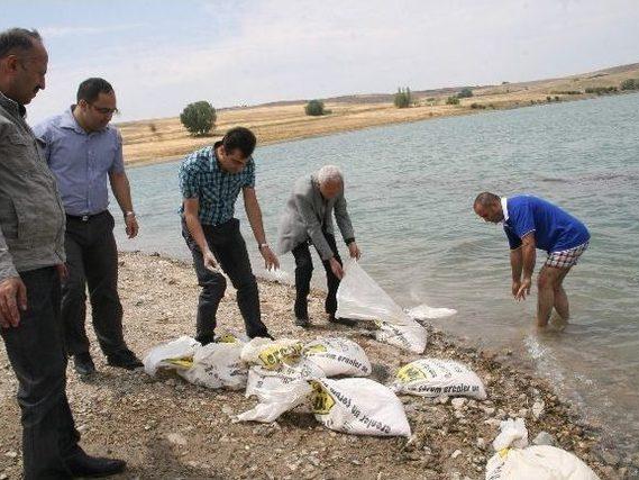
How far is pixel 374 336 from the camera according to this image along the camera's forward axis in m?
5.54

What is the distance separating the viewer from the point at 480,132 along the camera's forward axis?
41568 millimetres

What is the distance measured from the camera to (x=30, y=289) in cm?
256

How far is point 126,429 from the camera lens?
11.8 ft

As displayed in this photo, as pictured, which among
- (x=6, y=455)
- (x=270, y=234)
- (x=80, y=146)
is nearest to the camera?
(x=6, y=455)

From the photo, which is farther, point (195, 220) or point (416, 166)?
point (416, 166)

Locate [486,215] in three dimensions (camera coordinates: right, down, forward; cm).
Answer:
(151, -22, 516)

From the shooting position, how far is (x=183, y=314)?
6.47 m

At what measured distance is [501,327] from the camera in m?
6.05

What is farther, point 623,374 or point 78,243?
point 623,374

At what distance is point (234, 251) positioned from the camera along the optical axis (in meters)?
4.75

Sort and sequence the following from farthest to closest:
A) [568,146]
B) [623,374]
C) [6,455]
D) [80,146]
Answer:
1. [568,146]
2. [623,374]
3. [80,146]
4. [6,455]

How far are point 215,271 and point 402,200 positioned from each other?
12002mm

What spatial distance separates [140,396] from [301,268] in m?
2.21

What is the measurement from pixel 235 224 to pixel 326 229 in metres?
1.21

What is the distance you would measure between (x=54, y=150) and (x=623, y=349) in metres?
5.07

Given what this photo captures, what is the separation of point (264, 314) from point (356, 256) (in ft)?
4.43

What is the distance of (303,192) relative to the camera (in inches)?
213

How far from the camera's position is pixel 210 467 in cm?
324

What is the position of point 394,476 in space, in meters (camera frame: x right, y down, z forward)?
(0.42, 1.31, 3.19)

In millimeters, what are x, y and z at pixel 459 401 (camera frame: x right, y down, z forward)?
(981, 1130, 4003)

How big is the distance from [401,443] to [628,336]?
322 cm
